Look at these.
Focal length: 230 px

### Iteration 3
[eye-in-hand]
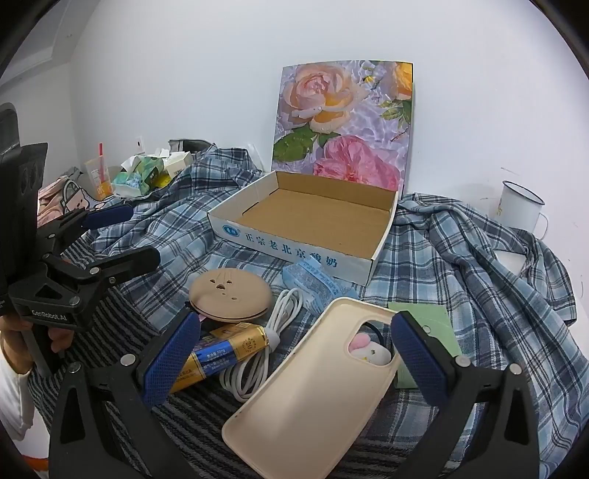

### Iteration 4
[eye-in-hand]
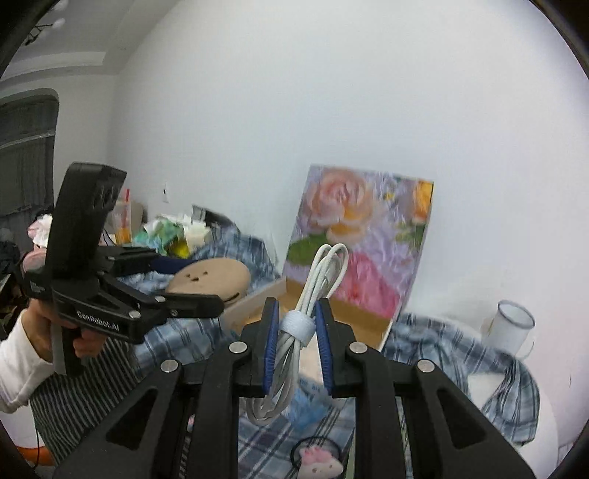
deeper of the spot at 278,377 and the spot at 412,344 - The spot at 412,344
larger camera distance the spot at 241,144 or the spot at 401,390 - The spot at 241,144
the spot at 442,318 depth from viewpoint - 442 millimeters
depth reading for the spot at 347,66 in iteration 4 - 441 millimeters
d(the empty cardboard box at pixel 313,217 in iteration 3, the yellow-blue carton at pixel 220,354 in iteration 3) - 267 millimeters

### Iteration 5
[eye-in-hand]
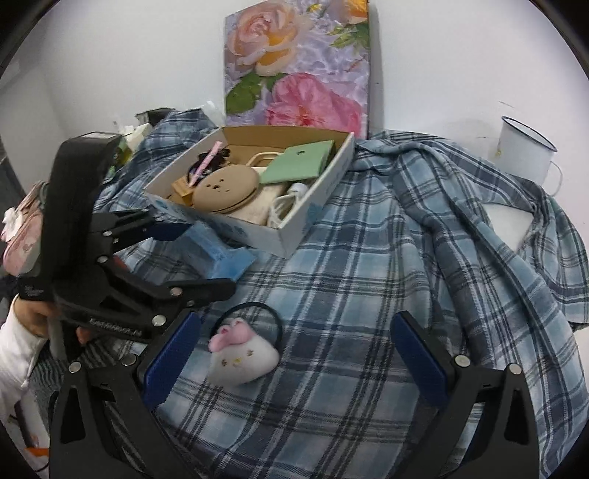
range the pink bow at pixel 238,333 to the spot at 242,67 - 451 millimeters
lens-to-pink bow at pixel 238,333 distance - 130 millimeters
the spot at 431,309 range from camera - 124 millimeters

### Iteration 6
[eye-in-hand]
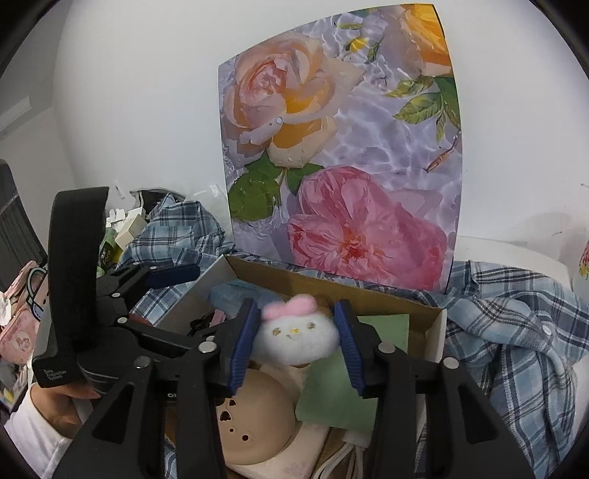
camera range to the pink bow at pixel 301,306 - 106 millimeters
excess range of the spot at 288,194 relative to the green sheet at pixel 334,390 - 125 millimeters
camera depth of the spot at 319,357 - 98 millimeters
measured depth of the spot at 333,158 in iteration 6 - 211 millimeters
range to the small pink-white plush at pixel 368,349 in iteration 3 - 149 millimeters
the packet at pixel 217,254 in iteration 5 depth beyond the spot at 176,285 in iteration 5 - 37 millimeters
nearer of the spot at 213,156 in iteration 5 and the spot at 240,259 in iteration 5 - The spot at 240,259 in iteration 5
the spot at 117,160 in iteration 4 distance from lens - 1463 millimeters
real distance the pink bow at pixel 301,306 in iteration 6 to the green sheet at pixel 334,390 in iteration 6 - 80 millimeters
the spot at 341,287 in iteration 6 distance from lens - 186 millimeters
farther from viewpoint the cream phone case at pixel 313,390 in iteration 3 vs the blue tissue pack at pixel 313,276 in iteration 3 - The blue tissue pack
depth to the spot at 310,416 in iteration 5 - 107 millimeters
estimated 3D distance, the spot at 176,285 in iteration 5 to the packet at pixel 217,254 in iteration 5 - 46 millimeters
